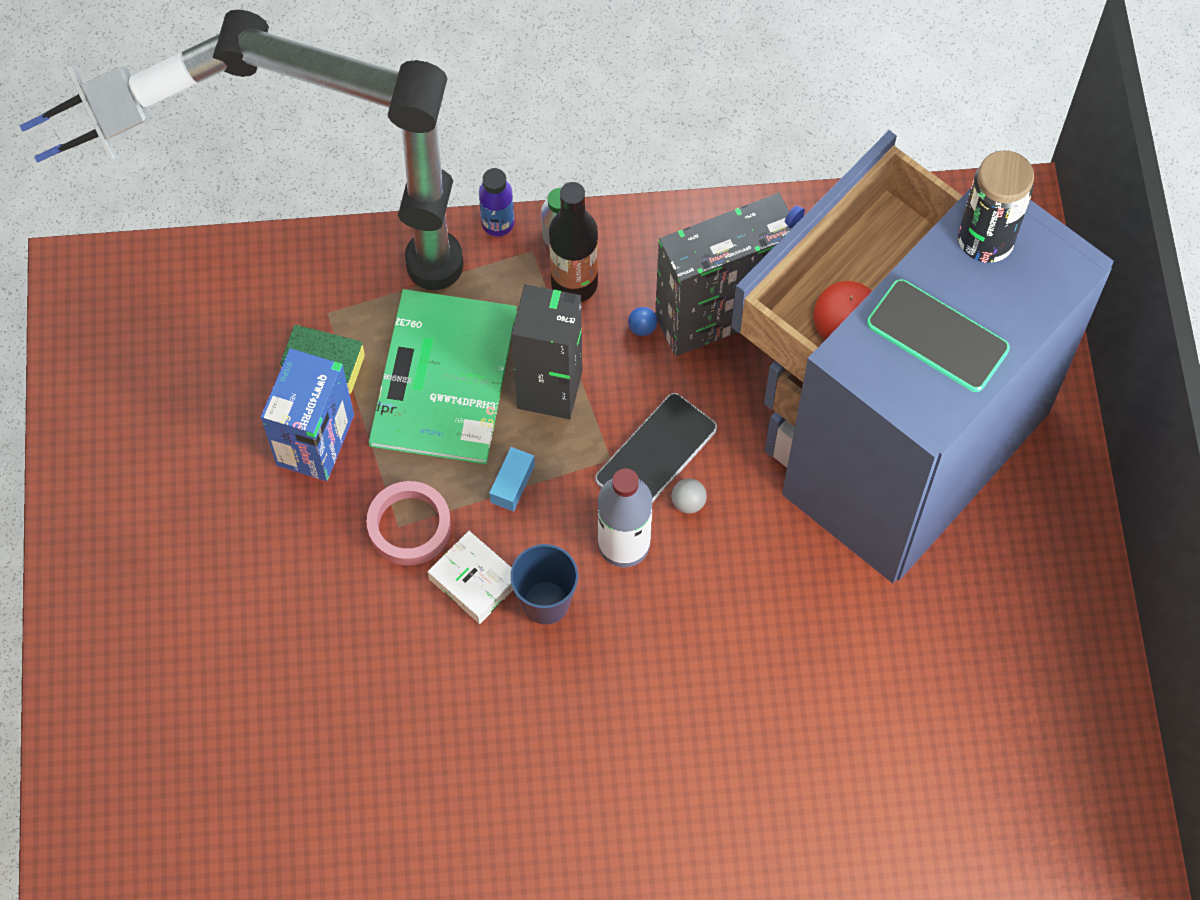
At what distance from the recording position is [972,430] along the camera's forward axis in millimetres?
2537

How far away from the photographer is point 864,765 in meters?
2.75

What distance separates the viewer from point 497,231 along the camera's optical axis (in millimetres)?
3013

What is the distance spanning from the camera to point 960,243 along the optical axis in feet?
8.43

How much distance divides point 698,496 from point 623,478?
19.0 centimetres

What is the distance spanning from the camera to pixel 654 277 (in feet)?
9.85

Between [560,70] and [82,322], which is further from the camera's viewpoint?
[560,70]

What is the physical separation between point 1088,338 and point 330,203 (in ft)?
5.26

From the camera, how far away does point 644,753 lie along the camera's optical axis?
275.1cm

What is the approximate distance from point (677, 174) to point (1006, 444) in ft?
4.74

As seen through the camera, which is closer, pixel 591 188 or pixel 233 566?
pixel 233 566

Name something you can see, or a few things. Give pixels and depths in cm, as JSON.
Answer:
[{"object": "box", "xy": [473, 577], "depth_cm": 280.9}]

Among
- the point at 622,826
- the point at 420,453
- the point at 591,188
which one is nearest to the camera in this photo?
the point at 622,826

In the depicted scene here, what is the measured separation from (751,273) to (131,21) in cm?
203.6

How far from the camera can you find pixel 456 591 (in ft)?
9.19

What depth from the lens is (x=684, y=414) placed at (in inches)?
114.81

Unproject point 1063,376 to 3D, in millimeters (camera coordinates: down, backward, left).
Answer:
(-89, -2815, -558)

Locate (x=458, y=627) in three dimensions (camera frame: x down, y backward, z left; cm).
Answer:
(21.4, -281.4, 17.0)
